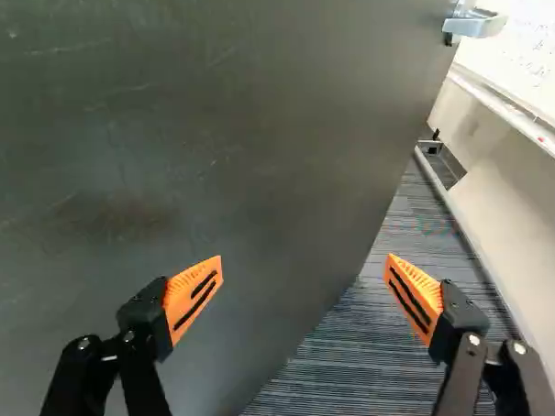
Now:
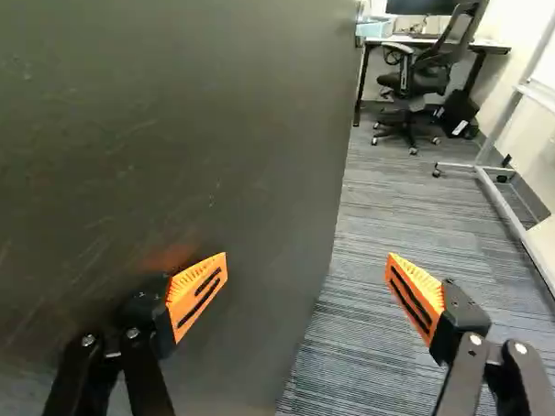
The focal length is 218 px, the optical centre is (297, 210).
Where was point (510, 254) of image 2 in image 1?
[434, 210]
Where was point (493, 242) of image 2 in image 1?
[421, 202]
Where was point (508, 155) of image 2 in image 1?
[437, 129]
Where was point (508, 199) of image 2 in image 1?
[435, 166]
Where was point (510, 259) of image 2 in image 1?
[433, 214]
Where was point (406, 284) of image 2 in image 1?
on the gripper
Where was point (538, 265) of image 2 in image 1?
[456, 217]
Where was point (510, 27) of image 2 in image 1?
hidden
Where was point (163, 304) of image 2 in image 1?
on the gripper
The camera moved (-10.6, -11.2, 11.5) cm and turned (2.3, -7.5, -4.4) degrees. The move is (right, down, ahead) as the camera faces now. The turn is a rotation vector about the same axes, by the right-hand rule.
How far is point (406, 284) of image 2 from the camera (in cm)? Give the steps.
Same point in image 1: it moves with the camera, so can't triangulate
Depth: about 14.7 cm
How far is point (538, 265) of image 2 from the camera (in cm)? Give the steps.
Same point in image 1: (456, 217)
Lens distortion: too large to triangulate
Depth: about 102.7 cm
